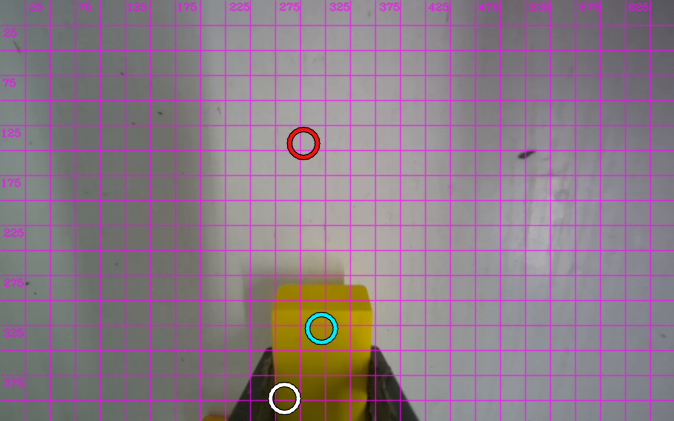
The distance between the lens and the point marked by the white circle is 8.2 cm.
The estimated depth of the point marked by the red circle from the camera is 9.2 cm.
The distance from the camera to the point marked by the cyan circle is 7.8 cm.
